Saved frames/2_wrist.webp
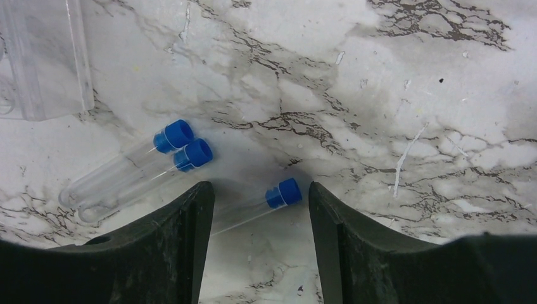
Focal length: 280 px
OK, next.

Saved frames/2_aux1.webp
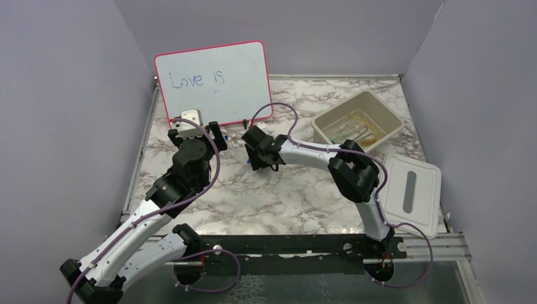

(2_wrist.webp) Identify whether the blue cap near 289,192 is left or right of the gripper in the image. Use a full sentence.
The side of the gripper that the blue cap near 289,192 is on is the right.
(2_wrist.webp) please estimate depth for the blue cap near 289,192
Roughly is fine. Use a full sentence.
From the look of it, the blue cap near 289,192 is 6 inches from the camera.
